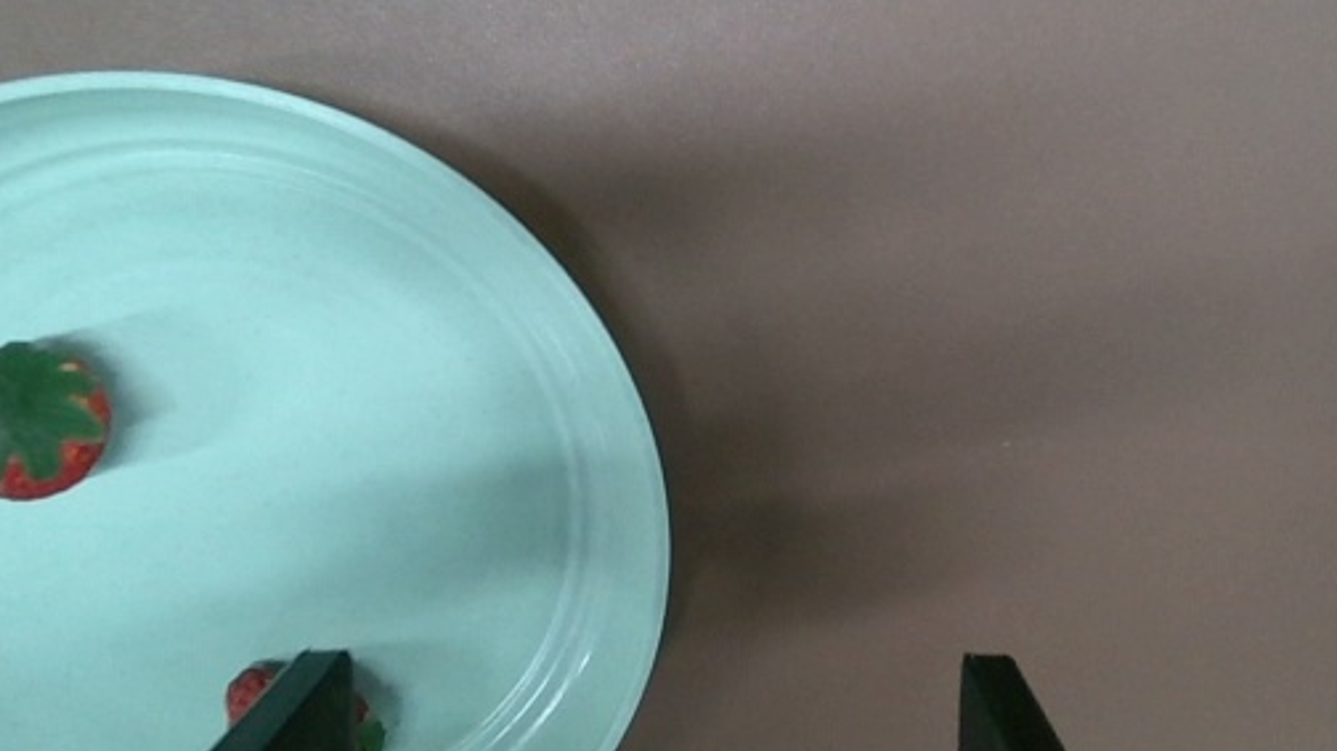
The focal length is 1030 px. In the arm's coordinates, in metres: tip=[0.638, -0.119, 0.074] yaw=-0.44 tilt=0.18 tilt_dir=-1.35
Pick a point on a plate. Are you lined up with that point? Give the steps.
Plate: pixel (383, 449)
Spot straight below the gripper: (645, 507)
Offset right in the picture ≈ -0.057 m
Offset up in the picture ≈ 0.014 m
Picture right, in the arm's axes = (cos(yaw), sin(yaw)) = (cos(-0.44), sin(-0.44)) = (0.905, -0.426)
Picture up, in the arm's axes = (-sin(yaw), cos(yaw)) = (0.426, 0.905)
Move = offset right × picture right + offset up × picture up = -0.057 × (0.905, -0.426) + 0.014 × (0.426, 0.905) = (-0.046, 0.037) m
New position = tip + move = (0.638, -0.119) + (-0.046, 0.037) = (0.592, -0.082) m
Length of the move = √((-0.046)² + 0.037²) = 0.059 m
Lined up (within 0.02 m)? 0.059 ≥ 0.02, so no
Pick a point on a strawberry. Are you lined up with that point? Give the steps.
Strawberry: pixel (11, 428)
Spot straight below the gripper: (645, 507)
Offset right in the picture ≈ -0.122 m
Offset up in the picture ≈ 0.030 m
Picture right, in the arm's axes = (cos(yaw), sin(yaw)) = (cos(-0.44), sin(-0.44)) = (0.905, -0.426)
Picture up, in the arm's axes = (-sin(yaw), cos(yaw)) = (0.426, 0.905)
Move = offset right × picture right + offset up × picture up = -0.122 × (0.905, -0.426) + 0.030 × (0.426, 0.905) = (-0.098, 0.079) m
New position = tip + move = (0.638, -0.119) + (-0.098, 0.079) = (0.540, -0.040) m
Length of the move = √((-0.098)² + 0.079²) = 0.126 m
Lined up (within 0.02 m)? 0.126 ≥ 0.02, so no
